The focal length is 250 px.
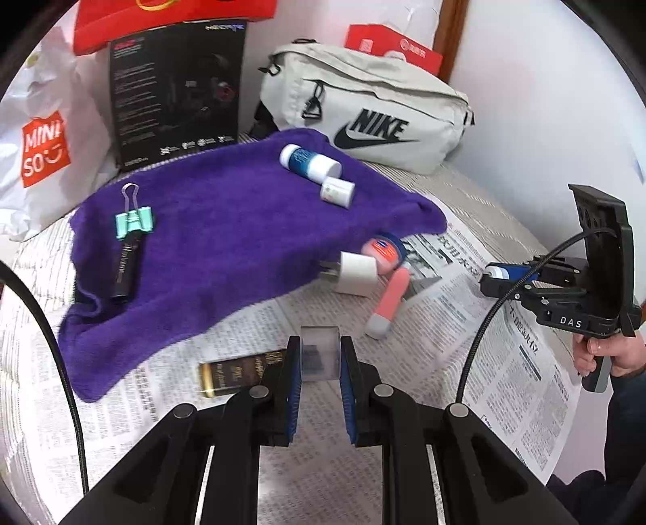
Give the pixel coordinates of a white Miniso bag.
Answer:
(36, 149)

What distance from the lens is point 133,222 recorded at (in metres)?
0.192

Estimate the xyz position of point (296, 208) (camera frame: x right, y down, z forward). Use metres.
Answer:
(-0.024, -0.077, 0.256)

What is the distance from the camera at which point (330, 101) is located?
0.988ft

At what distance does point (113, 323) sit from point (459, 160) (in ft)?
2.667

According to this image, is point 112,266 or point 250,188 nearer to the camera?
point 112,266

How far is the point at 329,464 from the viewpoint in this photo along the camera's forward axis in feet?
0.373

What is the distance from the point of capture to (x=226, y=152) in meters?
0.273

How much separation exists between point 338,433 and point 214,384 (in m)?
0.079

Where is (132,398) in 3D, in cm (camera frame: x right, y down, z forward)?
(-12.5, 7.9, 11.6)

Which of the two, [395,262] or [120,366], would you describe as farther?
[395,262]

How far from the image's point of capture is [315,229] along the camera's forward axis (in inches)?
9.39

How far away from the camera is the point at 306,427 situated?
0.423 feet

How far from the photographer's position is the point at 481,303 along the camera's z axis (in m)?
0.214

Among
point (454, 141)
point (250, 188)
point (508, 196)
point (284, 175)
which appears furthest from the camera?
point (508, 196)

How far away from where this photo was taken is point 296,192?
27.6 cm

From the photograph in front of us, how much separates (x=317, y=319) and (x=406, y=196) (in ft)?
0.551

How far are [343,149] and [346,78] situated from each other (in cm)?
12.3
